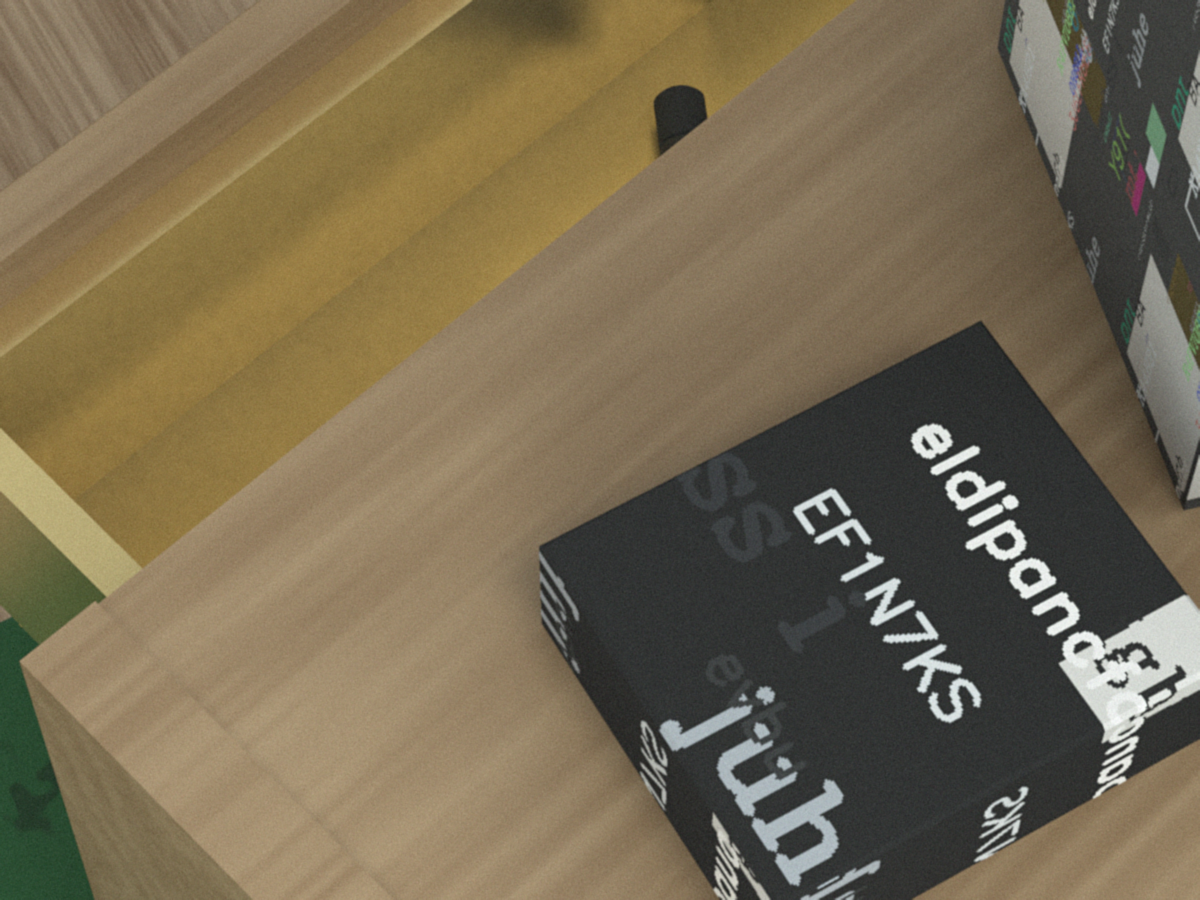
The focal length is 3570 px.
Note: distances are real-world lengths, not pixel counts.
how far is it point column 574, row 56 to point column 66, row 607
~0.163 m

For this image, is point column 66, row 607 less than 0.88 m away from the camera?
Yep

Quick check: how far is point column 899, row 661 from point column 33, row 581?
~0.185 m

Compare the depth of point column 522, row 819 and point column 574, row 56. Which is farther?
Point column 574, row 56

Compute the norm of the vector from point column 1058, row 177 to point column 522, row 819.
~0.149 m

